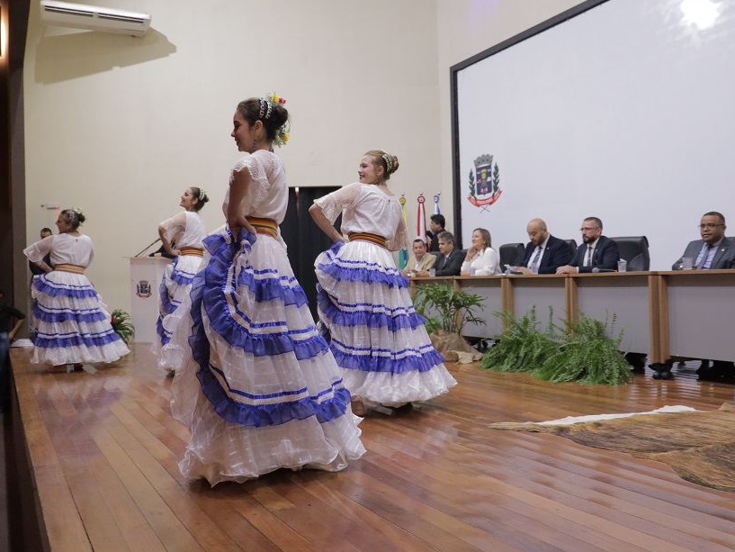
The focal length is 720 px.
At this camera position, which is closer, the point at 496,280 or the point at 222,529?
the point at 222,529

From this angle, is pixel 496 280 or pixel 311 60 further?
pixel 311 60

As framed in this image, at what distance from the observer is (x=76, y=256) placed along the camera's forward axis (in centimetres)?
655

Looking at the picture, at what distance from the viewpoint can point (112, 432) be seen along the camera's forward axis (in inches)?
147

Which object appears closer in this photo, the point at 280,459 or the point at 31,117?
the point at 280,459

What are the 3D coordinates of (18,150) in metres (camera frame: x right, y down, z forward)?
(-4.06, -1.46, 8.41)

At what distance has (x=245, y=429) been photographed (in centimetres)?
265

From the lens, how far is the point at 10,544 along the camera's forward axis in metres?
4.20

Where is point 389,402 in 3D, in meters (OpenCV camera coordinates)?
(0.12, 0.66, 3.82)

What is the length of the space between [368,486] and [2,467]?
4.28 metres

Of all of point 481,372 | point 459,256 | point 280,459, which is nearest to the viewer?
point 280,459

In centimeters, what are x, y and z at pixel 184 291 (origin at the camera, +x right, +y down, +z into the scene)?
(-144, 12, 572)

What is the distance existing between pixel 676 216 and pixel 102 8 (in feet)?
25.0

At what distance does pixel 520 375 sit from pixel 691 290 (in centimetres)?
144

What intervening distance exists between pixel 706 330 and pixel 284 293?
144 inches

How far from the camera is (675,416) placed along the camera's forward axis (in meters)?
3.86

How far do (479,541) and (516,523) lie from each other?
0.21 meters

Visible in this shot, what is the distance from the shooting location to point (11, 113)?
8.08 meters

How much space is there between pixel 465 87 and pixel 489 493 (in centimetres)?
873

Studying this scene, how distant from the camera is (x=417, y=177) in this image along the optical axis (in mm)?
10971

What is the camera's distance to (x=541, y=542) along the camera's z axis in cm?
202

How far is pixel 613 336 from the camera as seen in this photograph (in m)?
5.85

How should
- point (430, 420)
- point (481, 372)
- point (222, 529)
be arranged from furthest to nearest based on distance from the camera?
point (481, 372) > point (430, 420) > point (222, 529)
